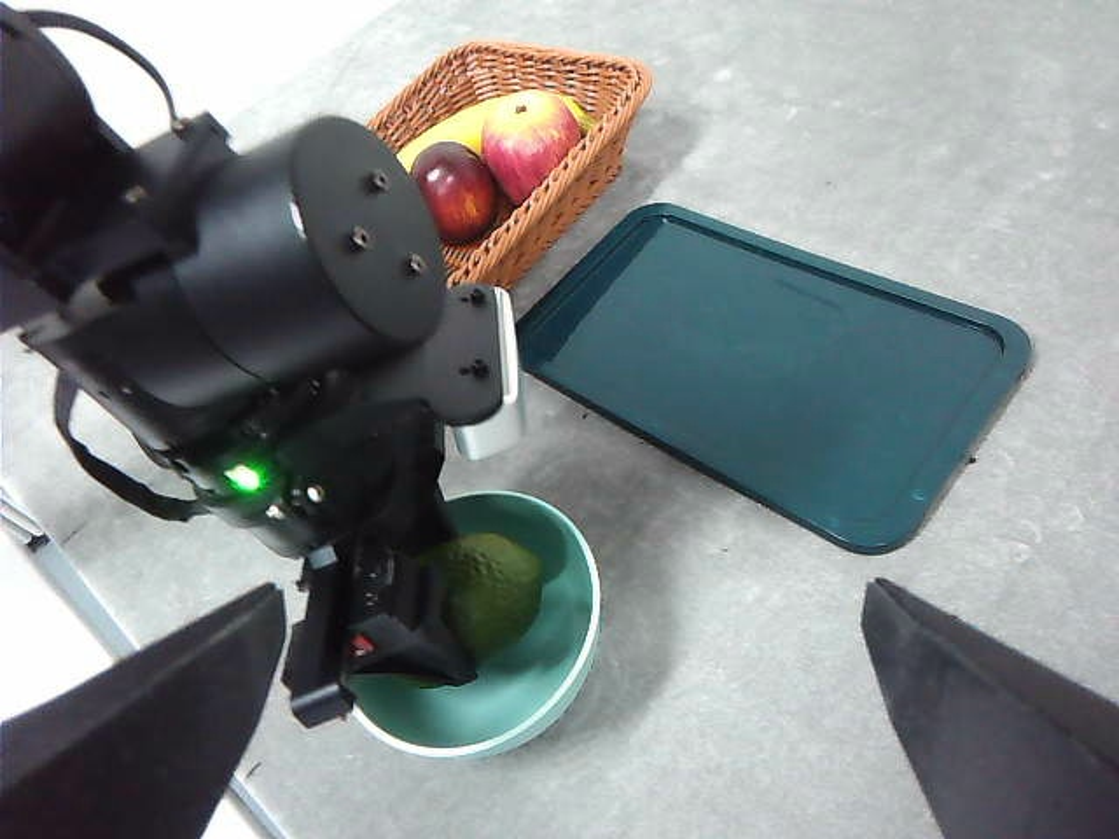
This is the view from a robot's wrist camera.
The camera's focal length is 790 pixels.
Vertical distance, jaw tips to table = 246 mm
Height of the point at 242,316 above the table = 236 mm
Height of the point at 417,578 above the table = 113 mm
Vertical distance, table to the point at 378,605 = 130 mm
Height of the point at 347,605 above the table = 125 mm
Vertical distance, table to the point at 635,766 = 0 mm
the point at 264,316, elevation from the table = 235 mm
